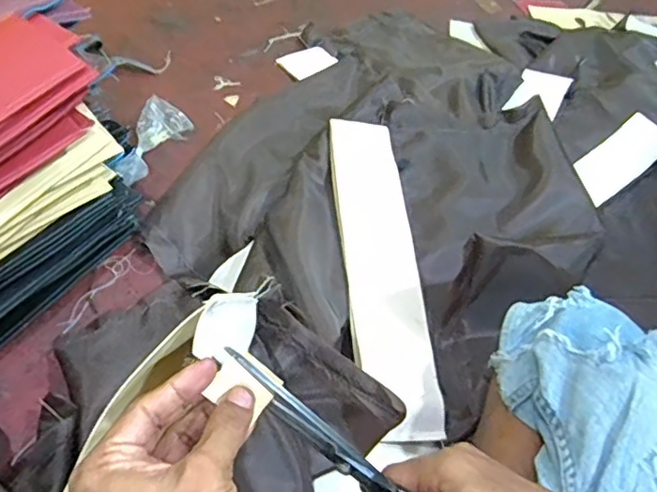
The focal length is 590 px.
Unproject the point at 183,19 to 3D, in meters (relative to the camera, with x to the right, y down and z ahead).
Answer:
(-0.261, -0.408, 1.060)

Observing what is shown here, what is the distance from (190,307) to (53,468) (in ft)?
0.665

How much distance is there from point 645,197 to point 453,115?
27.0cm

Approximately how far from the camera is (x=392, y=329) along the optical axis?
1.919 ft

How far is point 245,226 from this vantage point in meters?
0.717

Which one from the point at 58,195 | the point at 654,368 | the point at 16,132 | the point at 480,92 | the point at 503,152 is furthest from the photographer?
the point at 480,92

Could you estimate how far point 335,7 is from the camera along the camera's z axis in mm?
1148

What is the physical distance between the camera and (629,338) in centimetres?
44.3

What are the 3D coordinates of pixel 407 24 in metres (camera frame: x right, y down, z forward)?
(0.144, -0.402, 1.069)

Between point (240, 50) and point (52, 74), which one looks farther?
point (240, 50)

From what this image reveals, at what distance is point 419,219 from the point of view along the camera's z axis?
2.244ft

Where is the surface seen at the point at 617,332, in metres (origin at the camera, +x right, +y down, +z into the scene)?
(0.218, 0.066, 0.444)

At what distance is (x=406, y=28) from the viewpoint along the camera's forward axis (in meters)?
1.062

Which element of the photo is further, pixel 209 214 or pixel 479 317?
pixel 209 214

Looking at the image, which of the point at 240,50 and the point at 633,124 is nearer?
the point at 633,124

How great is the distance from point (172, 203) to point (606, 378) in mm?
541

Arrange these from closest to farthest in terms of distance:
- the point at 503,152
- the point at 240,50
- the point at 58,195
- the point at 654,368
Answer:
the point at 654,368, the point at 58,195, the point at 503,152, the point at 240,50

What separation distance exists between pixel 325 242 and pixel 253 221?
0.360ft

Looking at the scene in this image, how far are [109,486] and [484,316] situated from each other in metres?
0.412

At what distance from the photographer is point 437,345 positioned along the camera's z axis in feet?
1.912

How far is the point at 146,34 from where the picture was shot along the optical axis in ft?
3.319

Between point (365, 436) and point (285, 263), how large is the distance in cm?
19.7

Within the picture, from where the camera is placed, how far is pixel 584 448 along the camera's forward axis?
0.411 metres
